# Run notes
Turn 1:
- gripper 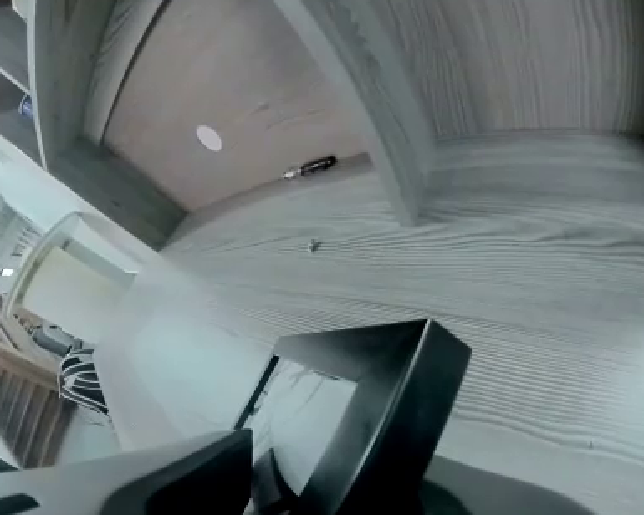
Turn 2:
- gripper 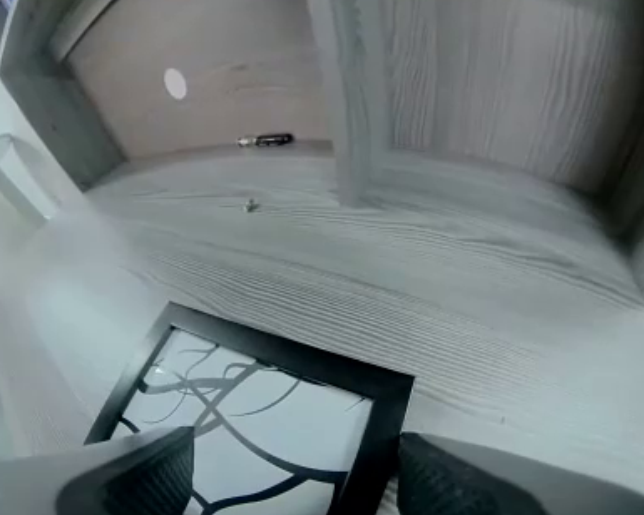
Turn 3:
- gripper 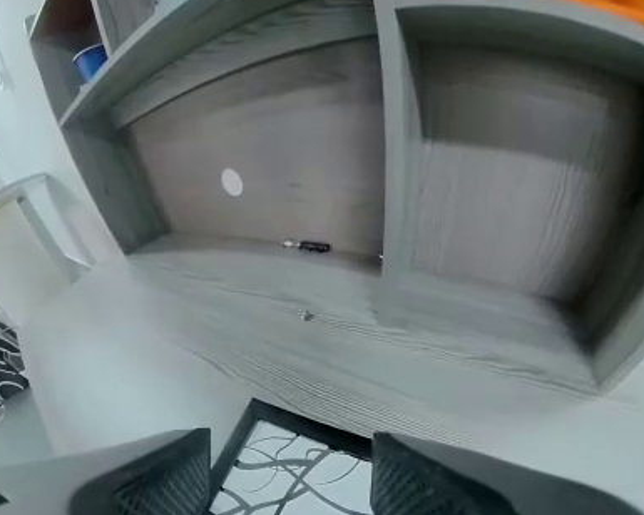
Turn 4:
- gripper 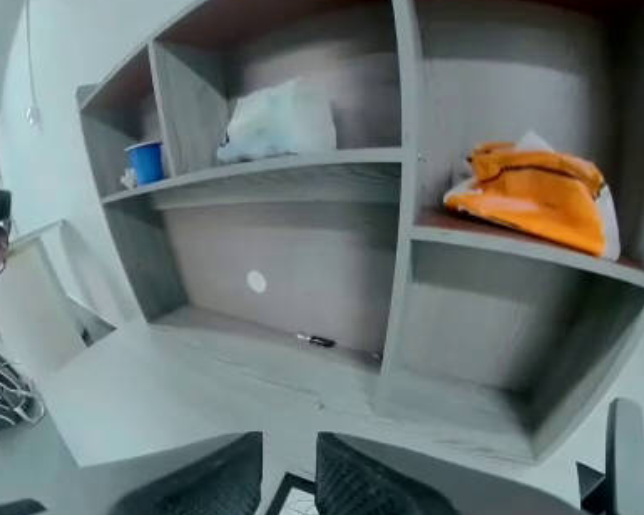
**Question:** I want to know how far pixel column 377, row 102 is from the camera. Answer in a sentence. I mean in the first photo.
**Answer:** The camera's distance to pixel column 377, row 102 comes out to 150mm.

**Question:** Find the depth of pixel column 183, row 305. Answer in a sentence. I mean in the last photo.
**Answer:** Looking through the camera, pixel column 183, row 305 is about 670mm away.

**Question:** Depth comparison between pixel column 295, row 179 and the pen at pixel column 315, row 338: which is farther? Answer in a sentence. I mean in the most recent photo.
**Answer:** Of pixel column 295, row 179 and the pen at pixel column 315, row 338, the more distant from the viewpoint is the pen at pixel column 315, row 338.

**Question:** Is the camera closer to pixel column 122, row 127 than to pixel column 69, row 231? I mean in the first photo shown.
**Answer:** Yep.

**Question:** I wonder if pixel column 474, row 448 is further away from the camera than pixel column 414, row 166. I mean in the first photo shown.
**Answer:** Nope.

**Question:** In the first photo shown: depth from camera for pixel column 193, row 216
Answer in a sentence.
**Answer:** Relative to the camera, pixel column 193, row 216 sits at a depth of 580mm.

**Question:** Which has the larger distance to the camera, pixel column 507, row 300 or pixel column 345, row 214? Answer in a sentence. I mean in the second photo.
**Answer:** Comparing how far pixel column 507, row 300 and pixel column 345, row 214 are from the camera, the farther is pixel column 345, row 214.

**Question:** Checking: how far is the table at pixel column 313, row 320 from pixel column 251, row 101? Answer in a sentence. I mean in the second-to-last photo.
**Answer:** Pixel column 251, row 101 lies at a distance from the table at pixel column 313, row 320 of about 315mm.

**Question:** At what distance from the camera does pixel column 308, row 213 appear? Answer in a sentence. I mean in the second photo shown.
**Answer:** From the lens, pixel column 308, row 213 is about 213mm away.

